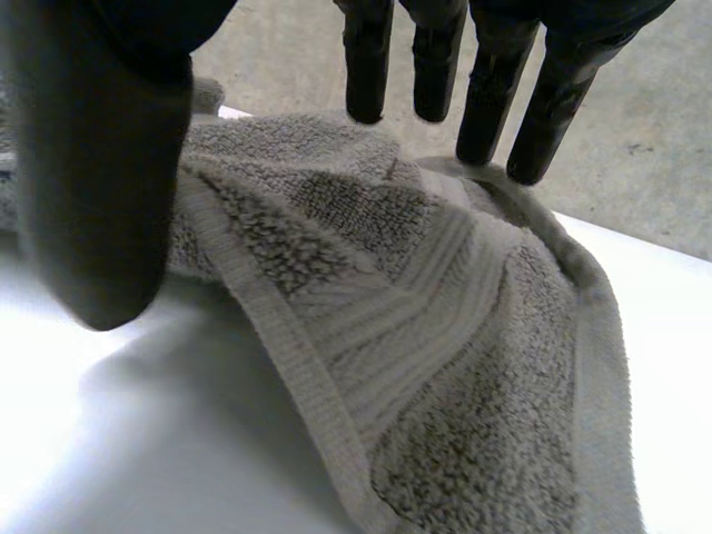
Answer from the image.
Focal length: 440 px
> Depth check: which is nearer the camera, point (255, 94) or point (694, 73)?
Point (694, 73)
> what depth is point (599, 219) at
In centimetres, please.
Approx. 58.9 centimetres
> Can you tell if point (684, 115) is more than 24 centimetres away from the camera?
Yes
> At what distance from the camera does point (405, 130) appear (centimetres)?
Approx. 62.7 centimetres
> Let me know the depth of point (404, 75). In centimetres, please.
Approx. 60.5 centimetres
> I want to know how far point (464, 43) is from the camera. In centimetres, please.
Approx. 57.1 centimetres
